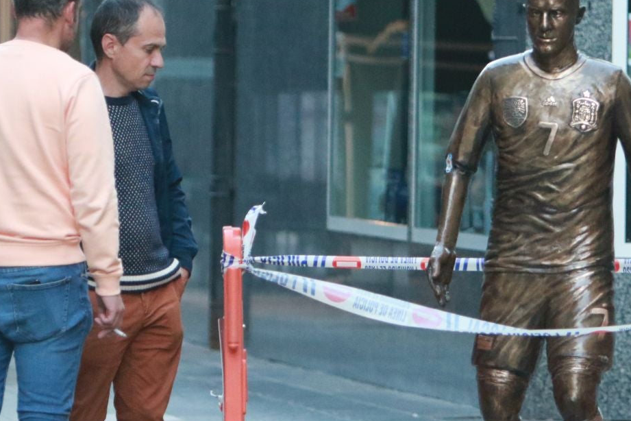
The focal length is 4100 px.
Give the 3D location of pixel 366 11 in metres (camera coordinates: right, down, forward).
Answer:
(0.31, -1.19, 24.68)

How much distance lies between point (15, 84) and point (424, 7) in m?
11.7

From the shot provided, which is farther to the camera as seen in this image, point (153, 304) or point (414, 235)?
point (414, 235)

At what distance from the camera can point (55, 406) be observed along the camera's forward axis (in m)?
11.9

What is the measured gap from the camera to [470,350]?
22105mm

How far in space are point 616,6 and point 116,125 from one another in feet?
26.5

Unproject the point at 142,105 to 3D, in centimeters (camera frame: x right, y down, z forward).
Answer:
(-55, -33, 1313)

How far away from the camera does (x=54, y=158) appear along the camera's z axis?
38.9 feet

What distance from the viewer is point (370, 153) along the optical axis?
2471 centimetres

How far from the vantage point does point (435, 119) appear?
23146 millimetres

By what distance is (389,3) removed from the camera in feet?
79.5

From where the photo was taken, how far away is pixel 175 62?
30186mm

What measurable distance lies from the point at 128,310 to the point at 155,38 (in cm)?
86

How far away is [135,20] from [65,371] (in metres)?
1.34

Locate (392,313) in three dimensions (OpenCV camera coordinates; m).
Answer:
(0.25, 0.33, 13.03)

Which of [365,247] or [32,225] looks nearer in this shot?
[32,225]

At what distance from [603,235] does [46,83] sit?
82.2 inches

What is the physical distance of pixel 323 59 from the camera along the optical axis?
2560 centimetres

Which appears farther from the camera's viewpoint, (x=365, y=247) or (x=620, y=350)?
(x=365, y=247)

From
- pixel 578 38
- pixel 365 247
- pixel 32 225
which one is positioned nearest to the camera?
pixel 32 225

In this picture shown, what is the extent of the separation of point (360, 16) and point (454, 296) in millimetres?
3255

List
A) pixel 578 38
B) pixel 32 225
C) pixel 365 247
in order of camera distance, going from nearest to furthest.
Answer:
1. pixel 32 225
2. pixel 578 38
3. pixel 365 247

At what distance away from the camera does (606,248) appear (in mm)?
13023
